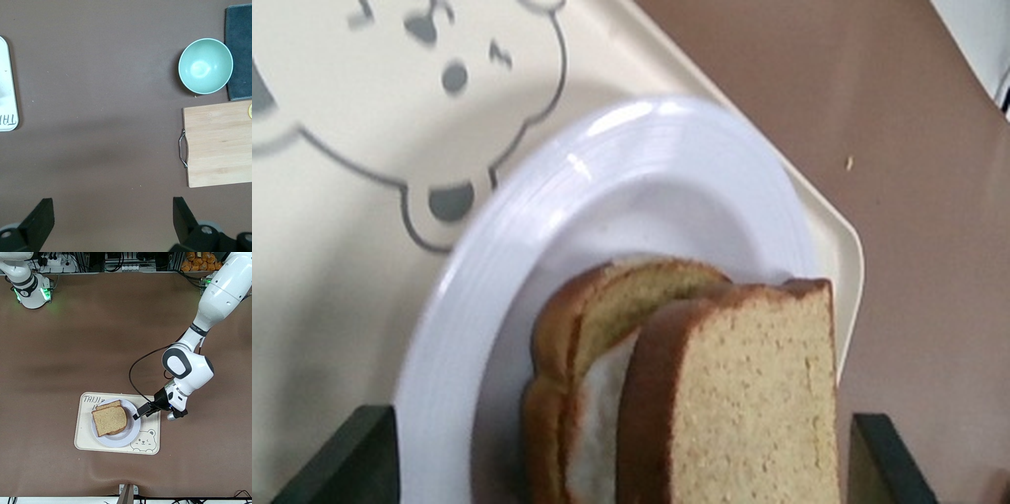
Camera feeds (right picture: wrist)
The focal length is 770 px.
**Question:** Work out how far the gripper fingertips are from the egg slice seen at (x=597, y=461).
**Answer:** Estimated at 8.7 centimetres.

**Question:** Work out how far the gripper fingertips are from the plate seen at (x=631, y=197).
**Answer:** Estimated at 13.6 centimetres.

